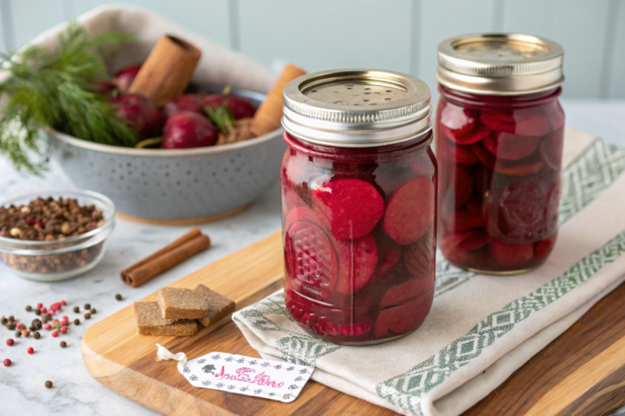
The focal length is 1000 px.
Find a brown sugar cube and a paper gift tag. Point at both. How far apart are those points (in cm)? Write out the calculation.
Brown sugar cube: pixel (159, 323), depth ≈ 53.9 cm
Paper gift tag: pixel (243, 374), depth ≈ 50.6 cm
Gap in the image plane ≈ 5.3 cm
Depth gap = 53.9 - 50.6 = 3.3 cm
Total distance = √(gap in the image plane² + depth gap²) = √(5.3² + 3.3²) = 6.2 cm
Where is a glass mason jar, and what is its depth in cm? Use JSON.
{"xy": [358, 205], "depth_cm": 47.8}
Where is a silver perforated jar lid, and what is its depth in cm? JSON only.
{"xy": [357, 108], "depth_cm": 46.5}
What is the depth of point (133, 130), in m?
0.684
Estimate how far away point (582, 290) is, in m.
0.563
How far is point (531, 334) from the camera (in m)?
0.524
